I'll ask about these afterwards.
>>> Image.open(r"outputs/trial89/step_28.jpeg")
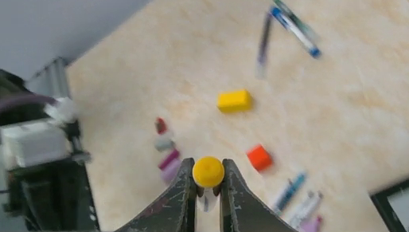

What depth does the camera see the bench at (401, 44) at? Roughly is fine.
Around 48 cm.
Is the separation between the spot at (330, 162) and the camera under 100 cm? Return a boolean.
True
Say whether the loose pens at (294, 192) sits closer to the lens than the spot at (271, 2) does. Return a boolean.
True
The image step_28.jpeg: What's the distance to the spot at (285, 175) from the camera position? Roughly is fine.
Around 47 cm.
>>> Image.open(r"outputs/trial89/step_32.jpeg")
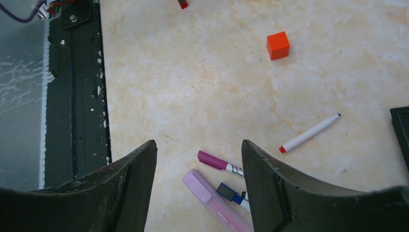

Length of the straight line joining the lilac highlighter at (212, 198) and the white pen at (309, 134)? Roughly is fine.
Around 14 cm.
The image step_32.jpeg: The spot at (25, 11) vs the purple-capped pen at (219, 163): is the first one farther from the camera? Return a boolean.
True
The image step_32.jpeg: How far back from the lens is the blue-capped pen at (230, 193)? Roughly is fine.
Around 25 cm.
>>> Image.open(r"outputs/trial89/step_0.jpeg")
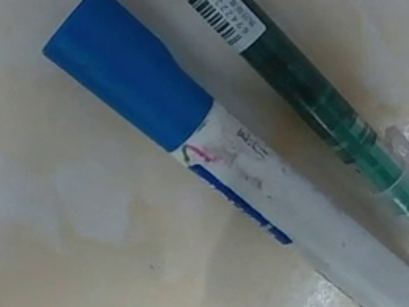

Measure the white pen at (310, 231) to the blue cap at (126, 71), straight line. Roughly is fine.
Around 5 cm.
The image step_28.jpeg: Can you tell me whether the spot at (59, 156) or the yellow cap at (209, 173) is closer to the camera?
The yellow cap at (209, 173).
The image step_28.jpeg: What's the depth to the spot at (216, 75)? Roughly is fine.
Around 62 cm.
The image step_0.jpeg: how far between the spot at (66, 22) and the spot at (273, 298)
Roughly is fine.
Around 8 cm.
